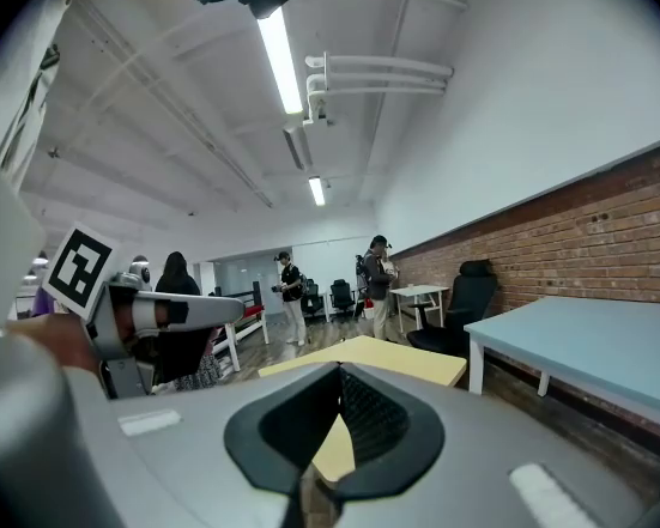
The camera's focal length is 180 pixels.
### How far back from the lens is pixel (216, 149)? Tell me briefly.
Roughly 244 centimetres.

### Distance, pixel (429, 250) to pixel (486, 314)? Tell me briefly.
Roughly 129 centimetres in a straight line.

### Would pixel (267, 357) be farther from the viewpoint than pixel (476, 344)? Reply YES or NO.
YES

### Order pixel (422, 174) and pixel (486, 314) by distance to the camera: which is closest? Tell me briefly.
Pixel (486, 314) is nearer the lens.

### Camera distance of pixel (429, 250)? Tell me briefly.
Depth: 244 centimetres.

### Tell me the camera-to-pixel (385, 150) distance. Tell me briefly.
Somewhere near 270 centimetres.

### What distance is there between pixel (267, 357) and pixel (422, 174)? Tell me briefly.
Estimated: 340 centimetres.

